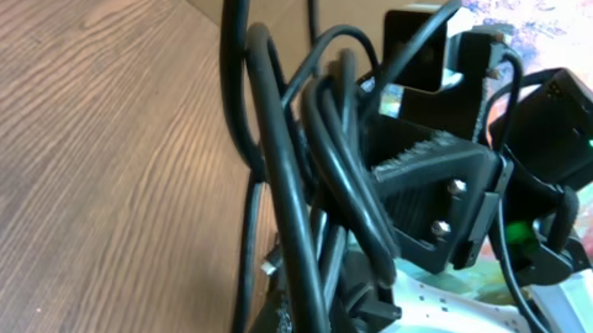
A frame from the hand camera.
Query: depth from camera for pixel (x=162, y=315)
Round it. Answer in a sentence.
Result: Pixel (x=162, y=315) has a depth from the camera of 41 cm.
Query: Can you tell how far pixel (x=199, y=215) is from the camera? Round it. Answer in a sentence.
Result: The range from the camera to pixel (x=199, y=215) is 51 cm.
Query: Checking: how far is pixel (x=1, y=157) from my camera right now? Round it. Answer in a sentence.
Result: In this image, the depth of pixel (x=1, y=157) is roughly 39 cm.
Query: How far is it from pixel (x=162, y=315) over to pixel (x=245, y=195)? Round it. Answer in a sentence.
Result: In the real scene, pixel (x=162, y=315) and pixel (x=245, y=195) are separated by 22 cm, point to point.
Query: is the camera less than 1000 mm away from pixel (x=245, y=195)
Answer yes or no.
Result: Yes
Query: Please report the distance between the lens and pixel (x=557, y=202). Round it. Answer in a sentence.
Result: Looking through the camera, pixel (x=557, y=202) is about 27 cm away.
